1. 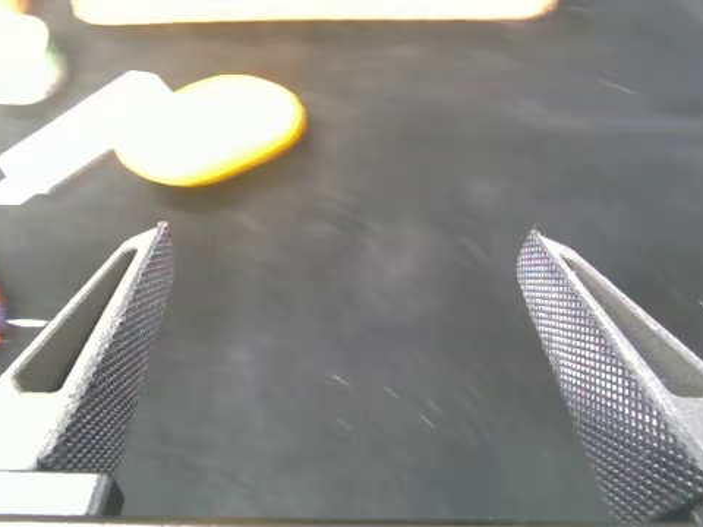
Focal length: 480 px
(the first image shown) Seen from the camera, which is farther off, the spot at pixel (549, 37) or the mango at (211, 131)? The spot at pixel (549, 37)
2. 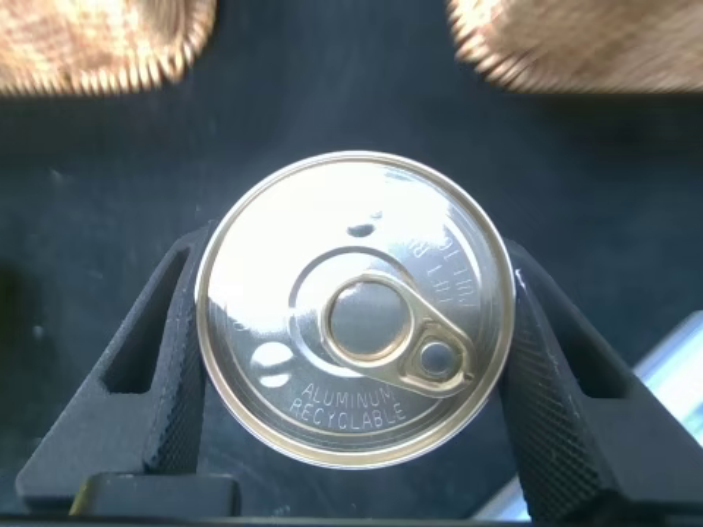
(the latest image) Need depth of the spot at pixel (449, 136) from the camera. 147 mm
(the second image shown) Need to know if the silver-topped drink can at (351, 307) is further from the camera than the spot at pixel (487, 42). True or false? False
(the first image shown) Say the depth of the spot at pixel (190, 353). 285 mm
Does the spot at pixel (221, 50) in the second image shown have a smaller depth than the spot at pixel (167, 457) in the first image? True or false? True
